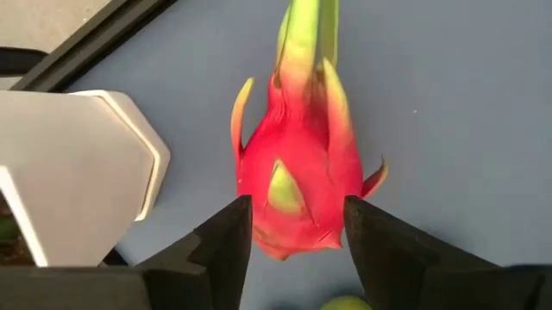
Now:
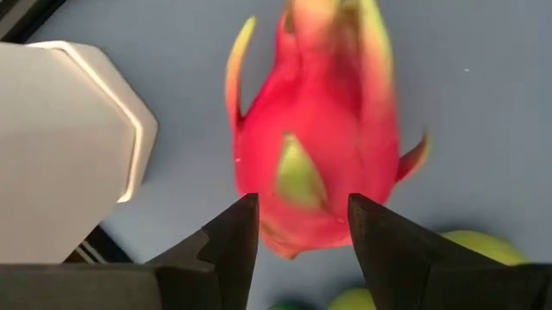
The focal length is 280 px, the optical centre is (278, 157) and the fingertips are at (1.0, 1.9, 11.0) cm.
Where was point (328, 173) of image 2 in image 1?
[307, 189]
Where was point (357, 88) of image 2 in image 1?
[326, 127]
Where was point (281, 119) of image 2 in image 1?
[272, 149]
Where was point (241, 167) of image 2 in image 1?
[242, 186]
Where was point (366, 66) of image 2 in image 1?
[330, 112]
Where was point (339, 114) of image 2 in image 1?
[314, 145]
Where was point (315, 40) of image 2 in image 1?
[295, 94]
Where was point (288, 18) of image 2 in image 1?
[276, 78]
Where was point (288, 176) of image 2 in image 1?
[277, 191]
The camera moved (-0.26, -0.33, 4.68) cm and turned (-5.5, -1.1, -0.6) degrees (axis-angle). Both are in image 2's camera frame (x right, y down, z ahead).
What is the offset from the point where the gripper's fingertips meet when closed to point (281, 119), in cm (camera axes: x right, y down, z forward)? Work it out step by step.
Match in image 1: (272, 149)
Lens distortion: small
With the camera's turn undone = (272, 149) rotated by (5.5, 1.1, 0.6) degrees = (278, 122)
Disparity in x = 278 - 281 = -3 px, too small to triangulate
Estimated depth ≈ 11.8 cm
Right of the camera = (x - centre x) * depth / focal length = (281 - 278) * 11.8 / 280 = 0.1 cm
Down from the camera = (y - centre y) * depth / focal length = (119 - 157) * 11.8 / 280 = -1.6 cm
Offset = (right, down, depth) - fingertips = (0.1, -1.6, 11.8) - (1.0, 1.9, 11.0) = (-0.9, -3.5, 0.8) cm
Would the fingertips close on that exact spot? no
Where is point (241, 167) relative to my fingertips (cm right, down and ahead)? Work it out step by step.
Match in image 1: (242, 186)
Lens distortion: small
With the camera's turn undone = (242, 186) rotated by (5.5, 1.1, 0.6) degrees = (247, 159)
Disparity in y = 159 - 167 = -8 px, too small to triangulate
Estimated depth ≈ 13.5 cm
Right of the camera = (x - centre x) * depth / focal length = (241 - 278) * 13.5 / 280 = -1.8 cm
Down from the camera = (y - centre y) * depth / focal length = (167 - 157) * 13.5 / 280 = 0.5 cm
Offset = (right, down, depth) - fingertips = (-1.8, 0.5, 13.5) - (1.0, 1.9, 11.0) = (-2.8, -1.4, 2.5) cm
Would the fingertips close on that exact spot? no
